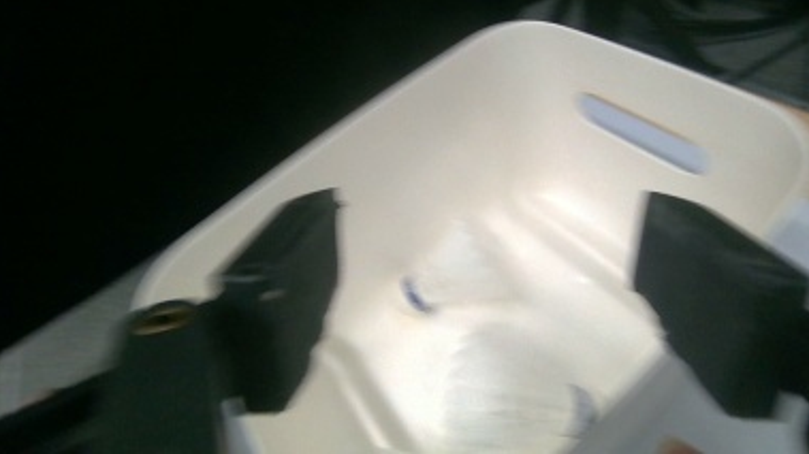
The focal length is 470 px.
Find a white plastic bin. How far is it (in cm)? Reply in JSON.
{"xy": [487, 171], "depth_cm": 33.6}
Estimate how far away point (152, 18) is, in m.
0.926
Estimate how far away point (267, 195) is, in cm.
24.1
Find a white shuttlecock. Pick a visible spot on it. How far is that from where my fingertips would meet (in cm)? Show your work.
Where the fingertips would meet: at (477, 224), depth ≈ 11.2 cm
White shuttlecock: at (515, 410), depth ≈ 27.5 cm
Forward = object depth − fingertip depth = 27.5 − 11.2 = 16.3 cm
Right of the fingertips ≈ 3.5 cm
Down from the fingertips ≈ 12.0 cm
Total distance = √(forward² + right² + down²) = √(16.3² + 3.5² + 12.0²) = 20.5 cm
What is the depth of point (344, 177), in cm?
26.6
